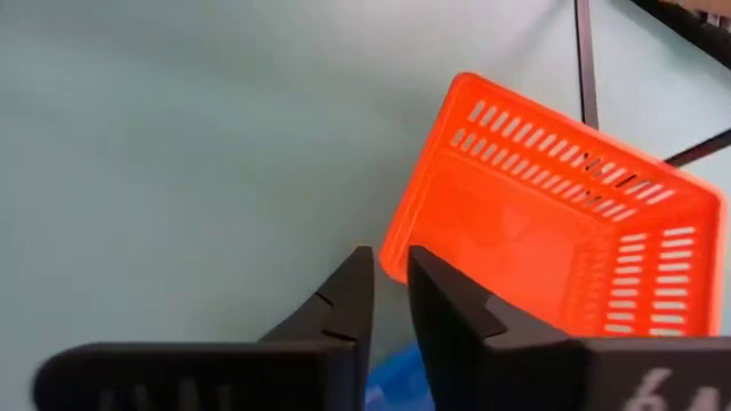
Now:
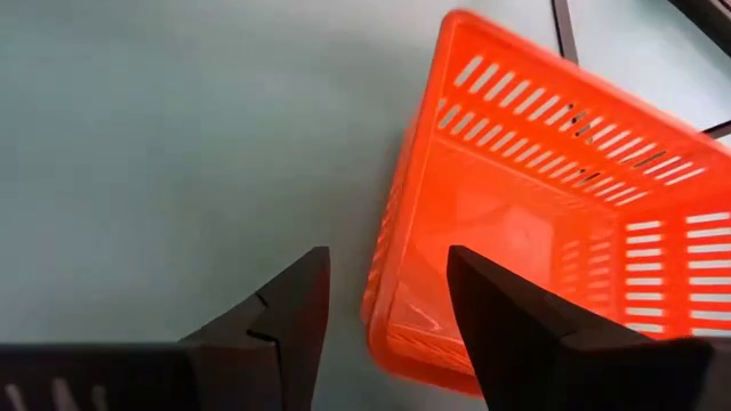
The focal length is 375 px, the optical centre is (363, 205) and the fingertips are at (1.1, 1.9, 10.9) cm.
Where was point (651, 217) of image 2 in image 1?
[639, 230]
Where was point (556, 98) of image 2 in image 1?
[542, 131]
